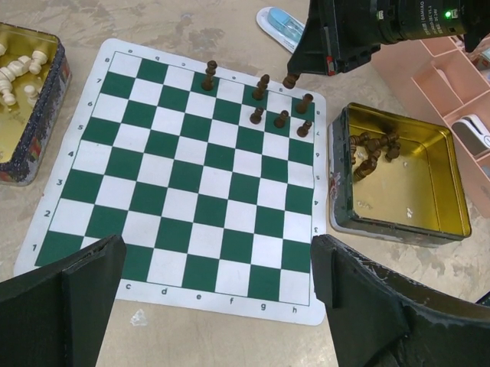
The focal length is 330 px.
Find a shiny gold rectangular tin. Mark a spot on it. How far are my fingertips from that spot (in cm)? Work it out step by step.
Where the fingertips would meet: pixel (221, 242), depth ≈ 14.8 cm
Shiny gold rectangular tin: pixel (402, 206), depth ≈ 46.5 cm
Forward = object depth − fingertip depth = 46.5 − 14.8 = 31.7 cm
Right of the fingertips ≈ 23.9 cm
Down from the fingertips ≈ 0.2 cm
Distance = √(forward² + right² + down²) = √(31.7² + 23.9² + 0.2²) = 39.7 cm
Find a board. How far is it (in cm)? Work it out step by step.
Position in the image: (185, 179)
Edges: (58, 155), (325, 217)
Size in pixels = √((325 − 58)² + (217 − 155)²) = 274 px
Physical size ≈ 33.4 cm
Distance from the camera = focal length × physical size / size in pixels = 330 × 33.4 / 274 = 40.2 cm
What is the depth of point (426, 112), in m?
0.519
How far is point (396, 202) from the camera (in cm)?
46.6
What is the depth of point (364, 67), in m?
0.566
